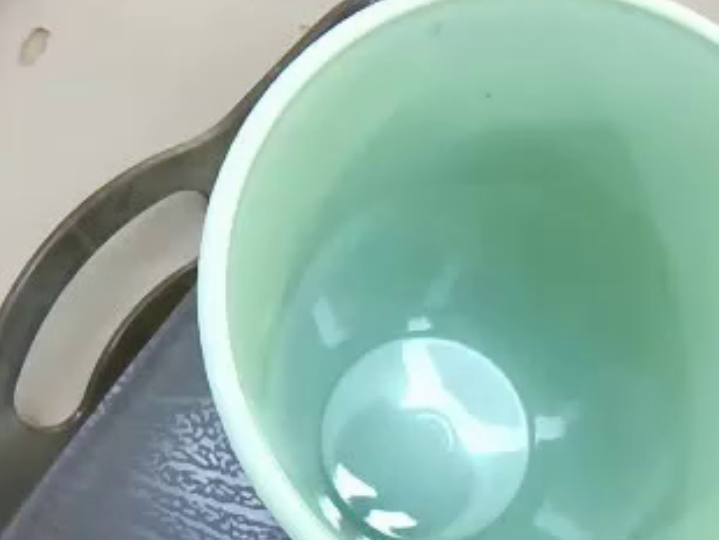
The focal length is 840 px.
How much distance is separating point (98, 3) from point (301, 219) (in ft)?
0.69

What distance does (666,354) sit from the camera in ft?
0.49

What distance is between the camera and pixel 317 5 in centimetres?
29.7

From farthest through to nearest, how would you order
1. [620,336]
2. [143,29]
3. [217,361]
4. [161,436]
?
1. [143,29]
2. [161,436]
3. [620,336]
4. [217,361]

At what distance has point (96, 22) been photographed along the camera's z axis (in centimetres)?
29.3

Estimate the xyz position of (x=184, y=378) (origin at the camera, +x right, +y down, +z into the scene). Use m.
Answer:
(-0.053, 0.031, 0.250)

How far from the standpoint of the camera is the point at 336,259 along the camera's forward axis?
15.8cm

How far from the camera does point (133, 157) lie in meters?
0.28

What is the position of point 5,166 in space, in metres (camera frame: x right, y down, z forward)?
(-0.121, -0.038, 0.274)

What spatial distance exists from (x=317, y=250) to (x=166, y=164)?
112mm

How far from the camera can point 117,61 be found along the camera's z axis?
288 mm

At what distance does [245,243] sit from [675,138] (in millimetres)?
68

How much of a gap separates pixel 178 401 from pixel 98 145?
93mm

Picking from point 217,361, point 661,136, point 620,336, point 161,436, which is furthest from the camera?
point 161,436

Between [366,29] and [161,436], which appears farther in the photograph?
[161,436]

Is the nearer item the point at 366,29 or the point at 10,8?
the point at 366,29

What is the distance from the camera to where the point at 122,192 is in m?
0.23

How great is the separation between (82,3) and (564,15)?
234 mm

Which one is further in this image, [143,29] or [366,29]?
[143,29]

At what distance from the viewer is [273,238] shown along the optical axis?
11.6 centimetres

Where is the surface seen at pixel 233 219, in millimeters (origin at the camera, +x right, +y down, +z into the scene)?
(-14, -6, 94)

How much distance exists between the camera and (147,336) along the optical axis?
253 millimetres

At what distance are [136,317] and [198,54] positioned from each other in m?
0.10
